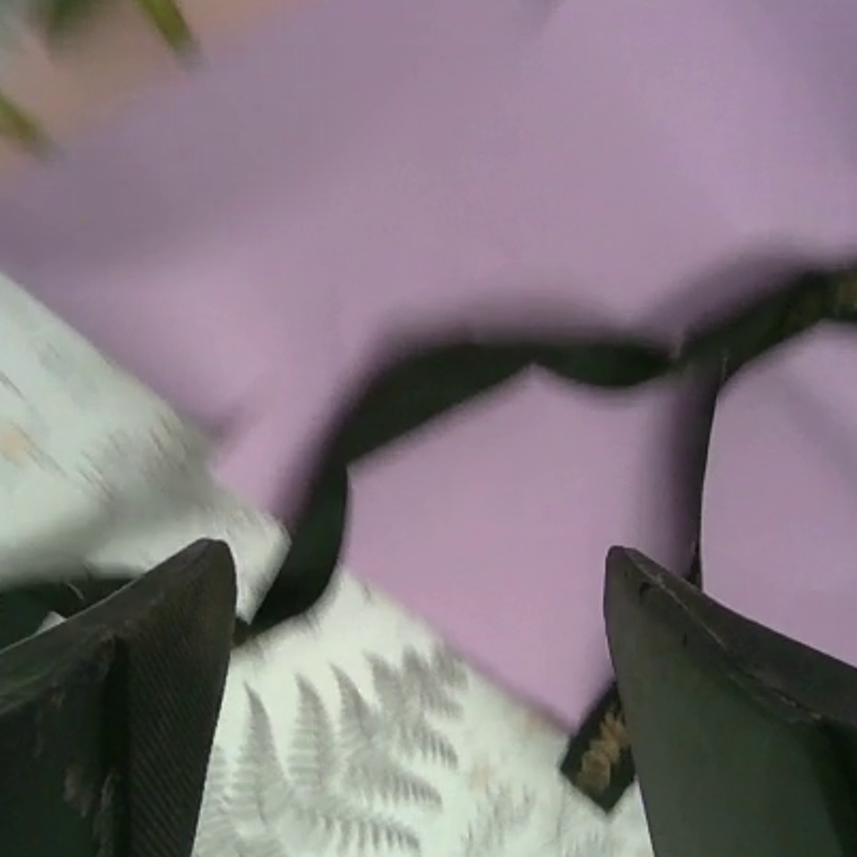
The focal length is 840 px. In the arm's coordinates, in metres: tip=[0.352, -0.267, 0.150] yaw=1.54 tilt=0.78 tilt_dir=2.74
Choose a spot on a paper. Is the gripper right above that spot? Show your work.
Paper: at (589, 135)
Where the gripper would land: (304, 472)
Error right in the picture ≈ 0.095 m
Error up in the picture ≈ 0.101 m
Picture right, in the arm's axes = (cos(yaw), sin(yaw)) = (cos(1.54), sin(1.54)) = (0.031, 1.000)
Picture up, in the arm's axes = (-sin(yaw), cos(yaw)) = (-1.000, 0.031)
Move = error right × picture right + error up × picture up = 0.095 × (0.031, 1.000) + 0.101 × (-1.000, 0.031) = (-0.098, 0.098) m
New position = tip + move = (0.352, -0.267) + (-0.098, 0.098) = (0.254, -0.169) m
Length of the move = √((-0.098)² + 0.098²) = 0.139 m
Lined up (within 0.02 m)? 0.139 ≥ 0.02, so no
